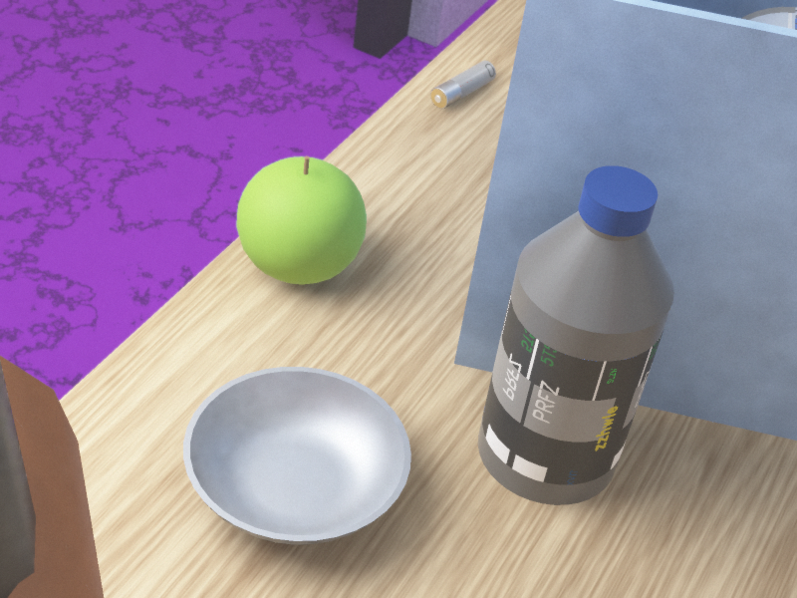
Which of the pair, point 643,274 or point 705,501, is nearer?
point 643,274

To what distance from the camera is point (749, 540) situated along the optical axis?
0.628 m

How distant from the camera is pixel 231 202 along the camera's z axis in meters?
2.129

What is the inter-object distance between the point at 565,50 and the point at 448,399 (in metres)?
0.196

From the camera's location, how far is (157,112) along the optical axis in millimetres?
2283

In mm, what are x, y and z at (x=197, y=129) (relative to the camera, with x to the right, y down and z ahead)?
(-337, -285, 2260)

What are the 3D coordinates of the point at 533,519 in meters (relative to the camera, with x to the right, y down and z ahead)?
(0.062, 0.102, 0.623)

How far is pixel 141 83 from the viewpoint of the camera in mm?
2339

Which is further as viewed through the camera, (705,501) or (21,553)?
(705,501)

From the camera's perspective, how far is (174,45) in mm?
2436

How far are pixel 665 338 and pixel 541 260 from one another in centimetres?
11.5

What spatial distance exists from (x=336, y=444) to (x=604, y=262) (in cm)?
16.5

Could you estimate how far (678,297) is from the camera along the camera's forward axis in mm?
633

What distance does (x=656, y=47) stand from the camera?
550 millimetres

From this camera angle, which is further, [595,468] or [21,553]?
[595,468]

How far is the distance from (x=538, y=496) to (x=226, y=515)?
0.488 feet

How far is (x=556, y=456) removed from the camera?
60.7 centimetres
